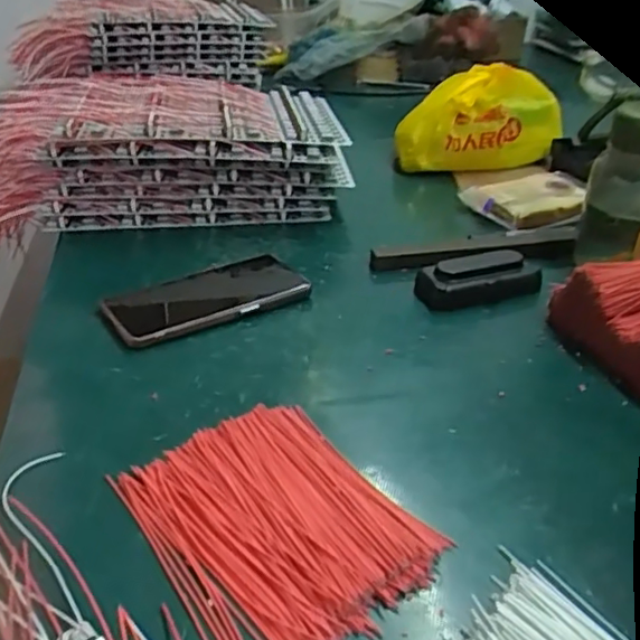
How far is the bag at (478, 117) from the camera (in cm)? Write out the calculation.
Endpoints: (393, 133), (562, 122)
Real span ≈ 20.3 cm
Span in pixels = √((562 - 393)² + (133 - 122)²) = 169 px
Focal length ≈ 670 px
Depth = focal length × real span / span in pixels = 670 × 20.3 / 169 = 80.5 cm
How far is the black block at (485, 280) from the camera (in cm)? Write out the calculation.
Endpoints: (413, 292), (540, 268)
Real span ≈ 11.1 cm
Span in pixels = √((540 - 413)² + (292 - 268)²) = 129 px
Depth = focal length × real span / span in pixels = 670 × 11.1 / 129 = 57.7 cm
